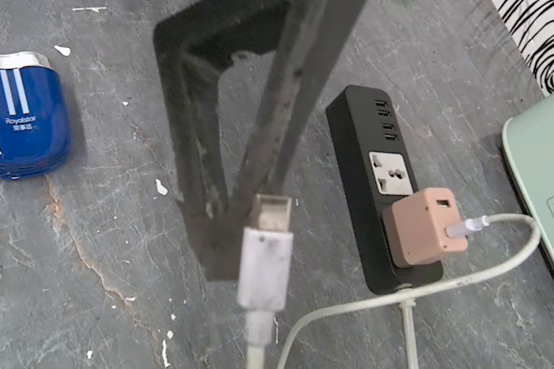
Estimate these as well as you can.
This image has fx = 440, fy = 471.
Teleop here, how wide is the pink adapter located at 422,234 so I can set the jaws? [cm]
4.8 centimetres

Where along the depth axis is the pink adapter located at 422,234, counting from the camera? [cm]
28.5 centimetres

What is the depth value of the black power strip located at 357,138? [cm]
34.9 centimetres

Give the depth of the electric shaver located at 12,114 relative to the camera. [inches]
9.6 inches

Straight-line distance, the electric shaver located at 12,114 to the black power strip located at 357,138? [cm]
24.1 centimetres

